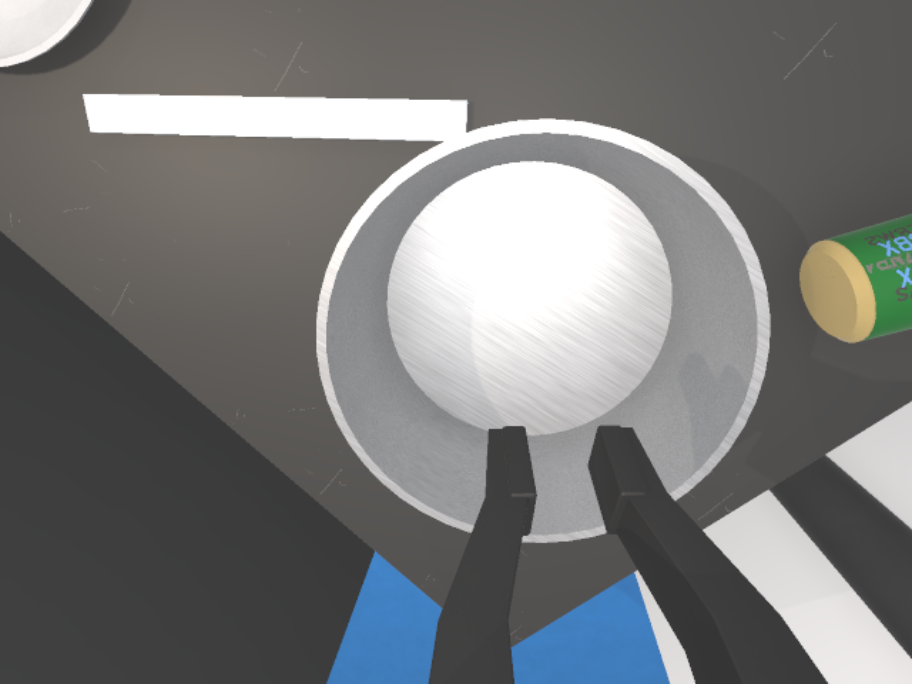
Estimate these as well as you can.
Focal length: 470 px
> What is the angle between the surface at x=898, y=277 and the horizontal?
20 degrees
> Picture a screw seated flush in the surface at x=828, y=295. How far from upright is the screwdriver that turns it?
90 degrees
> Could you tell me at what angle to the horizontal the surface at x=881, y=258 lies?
42 degrees
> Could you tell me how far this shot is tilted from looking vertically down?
20 degrees
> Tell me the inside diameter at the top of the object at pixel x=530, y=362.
17.9 centimetres
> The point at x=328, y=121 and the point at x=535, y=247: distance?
13.2 centimetres
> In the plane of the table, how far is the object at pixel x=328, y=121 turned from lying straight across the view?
2 degrees
